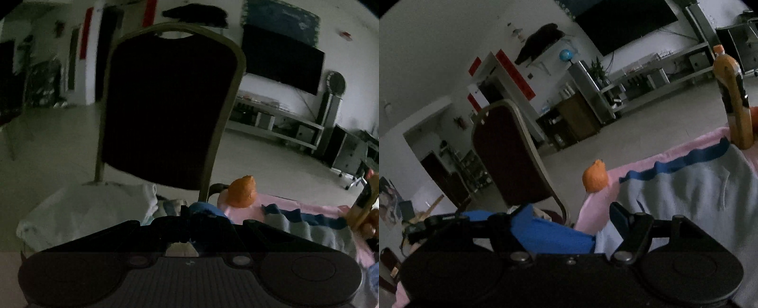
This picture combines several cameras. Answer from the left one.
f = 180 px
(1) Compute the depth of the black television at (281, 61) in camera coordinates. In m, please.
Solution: 1.76
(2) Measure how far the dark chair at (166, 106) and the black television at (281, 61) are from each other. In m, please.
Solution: 2.19
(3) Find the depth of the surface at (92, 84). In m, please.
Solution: 2.69
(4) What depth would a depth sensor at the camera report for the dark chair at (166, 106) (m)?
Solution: 0.42
